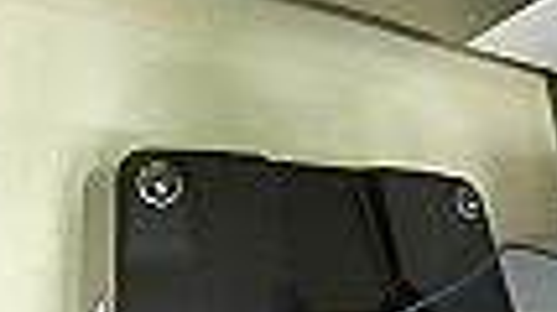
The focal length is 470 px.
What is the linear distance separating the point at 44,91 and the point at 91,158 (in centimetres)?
14.5

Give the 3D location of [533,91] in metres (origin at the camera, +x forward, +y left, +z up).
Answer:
(1.556, -0.828, 0.210)

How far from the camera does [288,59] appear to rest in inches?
43.91

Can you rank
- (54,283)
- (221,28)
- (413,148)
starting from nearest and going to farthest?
1. (54,283)
2. (221,28)
3. (413,148)

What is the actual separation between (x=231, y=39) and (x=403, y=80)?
48.8cm

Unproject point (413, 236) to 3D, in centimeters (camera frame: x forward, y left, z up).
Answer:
(74.7, -21.6, -12.9)

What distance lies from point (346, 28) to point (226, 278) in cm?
84.2

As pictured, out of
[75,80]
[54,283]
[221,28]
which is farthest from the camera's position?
[221,28]

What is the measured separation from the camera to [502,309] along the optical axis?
78.2cm

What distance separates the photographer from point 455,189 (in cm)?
83.4

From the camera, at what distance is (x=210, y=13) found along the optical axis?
105.2cm

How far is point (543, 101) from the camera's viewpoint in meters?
1.570

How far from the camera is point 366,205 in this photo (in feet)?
2.538

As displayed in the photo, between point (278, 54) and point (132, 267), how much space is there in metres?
0.692

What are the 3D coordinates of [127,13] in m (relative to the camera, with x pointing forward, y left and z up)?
(0.960, 0.300, 0.284)

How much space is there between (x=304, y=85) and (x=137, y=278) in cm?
68.9

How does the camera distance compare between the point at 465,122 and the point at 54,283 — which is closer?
the point at 54,283

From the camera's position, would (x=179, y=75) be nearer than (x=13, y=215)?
No

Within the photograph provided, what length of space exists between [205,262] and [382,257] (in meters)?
0.299

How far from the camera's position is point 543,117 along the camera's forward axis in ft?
5.063

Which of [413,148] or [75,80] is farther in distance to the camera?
[413,148]

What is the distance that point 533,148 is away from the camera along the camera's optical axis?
4.801 feet

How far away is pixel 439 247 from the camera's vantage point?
2.513 feet
